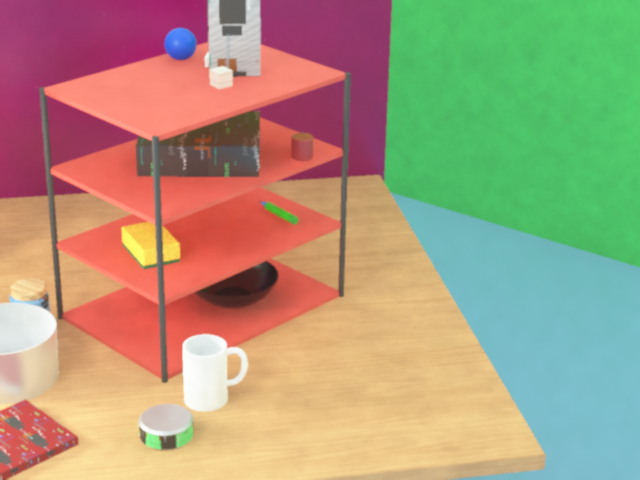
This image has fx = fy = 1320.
Of the surface at (67, 430) and the surface at (603, 15), the camera is closer to the surface at (67, 430).
Of the surface at (111, 210) and the ball at (180, 44), the camera is closer to the ball at (180, 44).
Of the surface at (378, 330) and the can at (166, 427), the camera is closer to the can at (166, 427).
As far as I can tell, the cube at (221, 77) is two hundred twenty-one centimetres from the camera.
